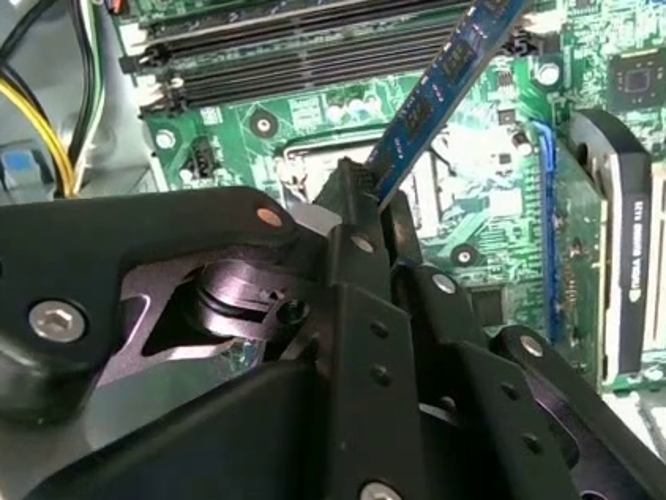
Please report the distance between the lens and the graphics card located at (617,267). 7.9 inches.
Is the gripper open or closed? Closed on a blue stick
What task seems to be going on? Handling a computer memory module
How far off is the spot at (149,303) from whoever took this picture? 3.9 inches.
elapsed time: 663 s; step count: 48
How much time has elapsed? The elapsed time is 663 s.
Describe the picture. A black robotic gripper holds a blue memory stick above a green computer motherboard, with cables at the left and a card at the right.
checking depth order, the spot at (311,320) or the spot at (428,196) nearer the camera? The spot at (311,320).
